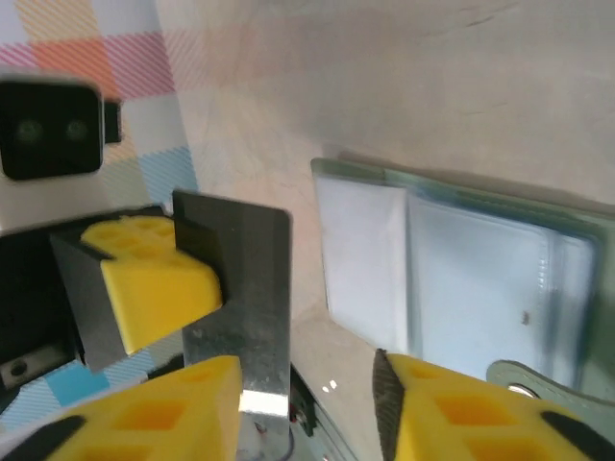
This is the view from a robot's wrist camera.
Is the camera more than 100 mm away from the surface at (63, 150)? Write 1 for yes and 0 for no.
Answer: 1
Tell me which of the surface at (484, 391) and the surface at (446, 20) sits nearer to the lens.
Answer: the surface at (484, 391)
Say whether the surface at (109, 15) sits closer to the lens than the surface at (283, 399) does. Write 1 for yes and 0 for no.
Answer: 0
Find the depth of the surface at (489, 164). In mm, please.
Answer: 127 mm
Is the surface at (490, 45) at less than 53 mm from the camera? Write 1 for yes and 0 for no.
Answer: 0
Between the surface at (489, 164) and the surface at (446, 20), how far is it in mm?
Answer: 50 mm
